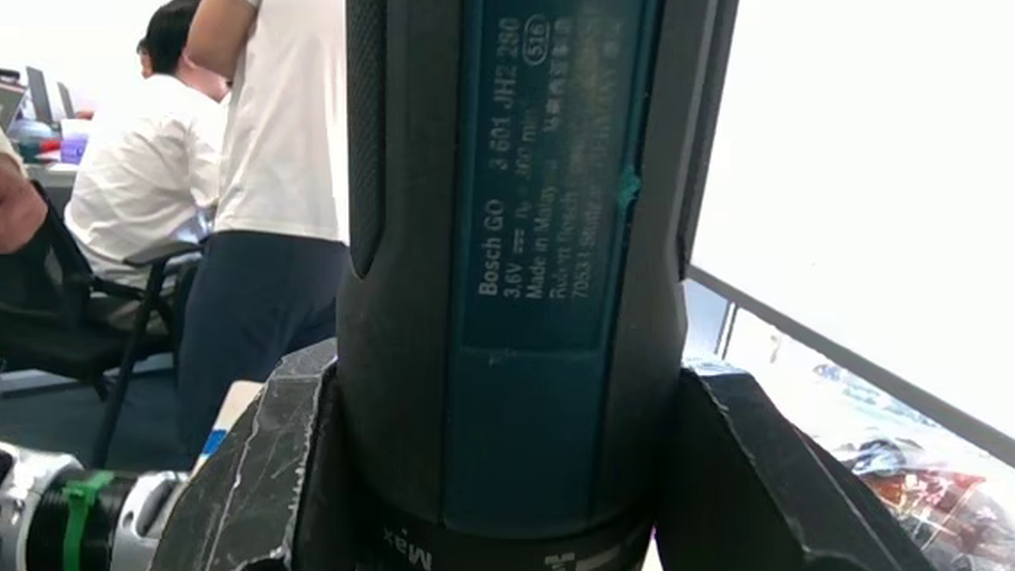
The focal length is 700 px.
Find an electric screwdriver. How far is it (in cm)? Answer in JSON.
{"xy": [527, 176], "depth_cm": 5.9}
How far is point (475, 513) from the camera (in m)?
0.072
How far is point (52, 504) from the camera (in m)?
0.338
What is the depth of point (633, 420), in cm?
7.1
